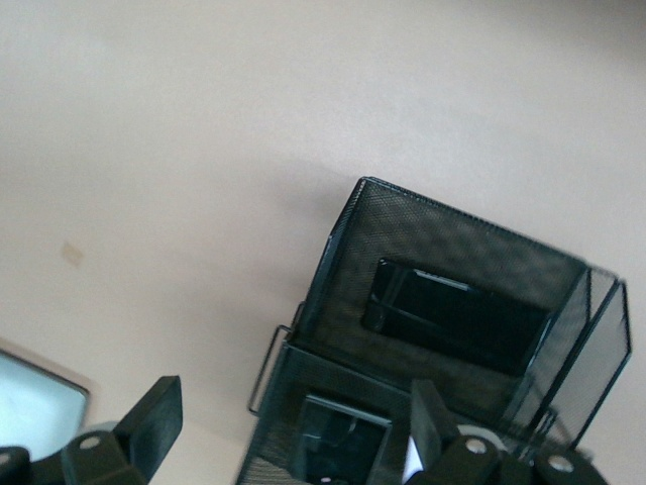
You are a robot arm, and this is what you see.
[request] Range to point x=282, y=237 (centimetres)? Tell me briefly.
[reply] About 44.5 cm.
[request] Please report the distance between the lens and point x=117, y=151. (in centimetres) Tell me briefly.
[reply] 45.9 cm, roughly.
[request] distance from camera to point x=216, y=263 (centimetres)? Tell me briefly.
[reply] Maybe 46.4 cm.
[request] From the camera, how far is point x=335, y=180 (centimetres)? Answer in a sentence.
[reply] The camera is 42.4 cm from point x=335, y=180.
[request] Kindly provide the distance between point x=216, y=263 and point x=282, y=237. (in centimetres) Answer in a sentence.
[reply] My estimate is 8.8 cm.
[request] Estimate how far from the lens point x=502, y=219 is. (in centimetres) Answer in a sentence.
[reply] Its depth is about 40.4 cm.
